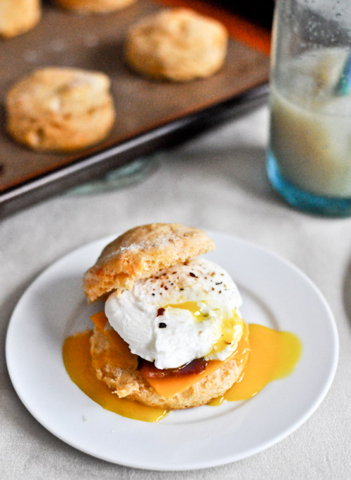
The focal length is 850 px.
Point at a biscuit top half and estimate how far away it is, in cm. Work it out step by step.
Position in the image: (143, 256)
Opposite edges: (83, 282), (202, 230)
Size in pixels = √((202 − 83)² + (282 − 230)²) = 130 px
Physical size ≈ 6.8 cm
Depth = focal length × physical size ÷ size in pixels = 850 × 6.8 ÷ 130 = 44.5 cm
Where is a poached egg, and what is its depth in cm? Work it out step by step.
Position in the image: (179, 314)
Opposite edges: (110, 322), (241, 304)
Size in pixels = √((241 − 110)² + (322 − 304)²) = 132 px
Physical size ≈ 6.7 cm
Depth = focal length × physical size ÷ size in pixels = 850 × 6.7 ÷ 132 = 43.1 cm
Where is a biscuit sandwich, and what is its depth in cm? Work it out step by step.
Position in the image: (166, 319)
Opposite edges: (139, 226), (191, 406)
Size in pixels = √((191 − 139)² + (406 − 226)²) = 187 px
Physical size ≈ 9.6 cm
Depth = focal length × physical size ÷ size in pixels = 850 × 9.6 ÷ 187 = 43.6 cm
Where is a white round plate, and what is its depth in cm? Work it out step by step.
Position in the image: (191, 425)
Opposite edges: (9, 372), (335, 358)
Size in pixels = √((335 − 9)² + (372 − 358)²) = 326 px
Physical size ≈ 16.7 cm
Depth = focal length × physical size ÷ size in pixels = 850 × 16.7 ÷ 326 = 43.5 cm
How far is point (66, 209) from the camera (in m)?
0.589
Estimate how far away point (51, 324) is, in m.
0.471
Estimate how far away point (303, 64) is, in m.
0.534
